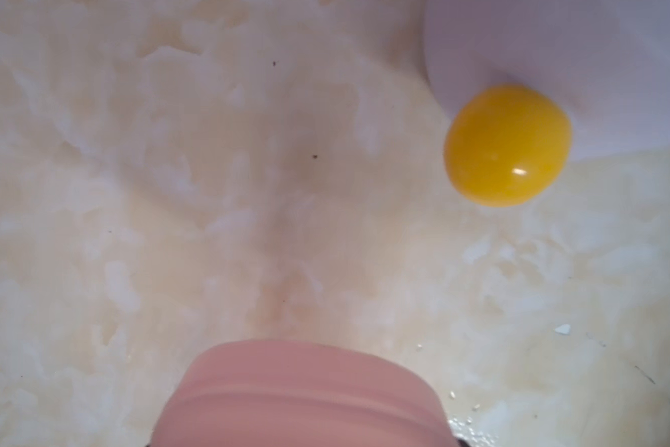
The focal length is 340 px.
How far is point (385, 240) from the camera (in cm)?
15.9
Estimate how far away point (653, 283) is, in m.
0.159
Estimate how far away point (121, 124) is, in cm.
15.3
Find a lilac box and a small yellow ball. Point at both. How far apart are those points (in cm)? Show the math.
Lilac box: pixel (598, 47), depth ≈ 6.4 cm
Small yellow ball: pixel (507, 145), depth ≈ 8.7 cm
Gap in the image plane ≈ 1.1 cm
Depth gap = 8.7 - 6.4 = 2.3 cm
Total distance = √(gap in the image plane² + depth gap²) = √(1.1² + 2.3²) = 2.5 cm
